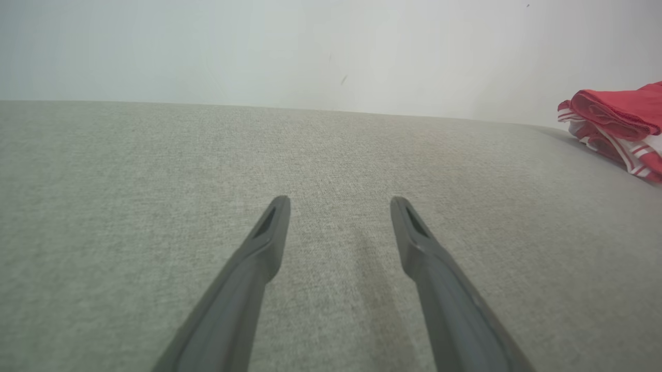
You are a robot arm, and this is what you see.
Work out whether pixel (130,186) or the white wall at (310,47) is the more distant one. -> the white wall at (310,47)
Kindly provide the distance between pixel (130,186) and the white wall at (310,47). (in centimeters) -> 37.9 centimeters
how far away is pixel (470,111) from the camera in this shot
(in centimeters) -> 62.6 centimeters
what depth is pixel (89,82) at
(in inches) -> 13.7 inches
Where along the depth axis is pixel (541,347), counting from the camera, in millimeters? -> 96 millimeters
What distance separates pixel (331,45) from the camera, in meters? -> 0.432 meters
